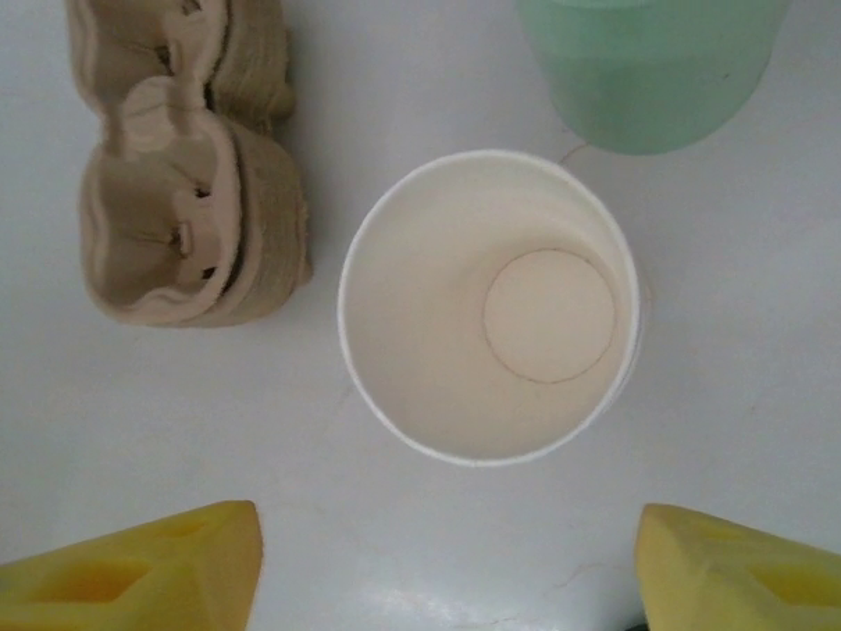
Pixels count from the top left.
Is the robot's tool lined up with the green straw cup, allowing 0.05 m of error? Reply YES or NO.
NO.
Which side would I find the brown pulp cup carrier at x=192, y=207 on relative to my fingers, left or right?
Left.
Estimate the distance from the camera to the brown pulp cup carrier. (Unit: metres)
About 0.313 m.
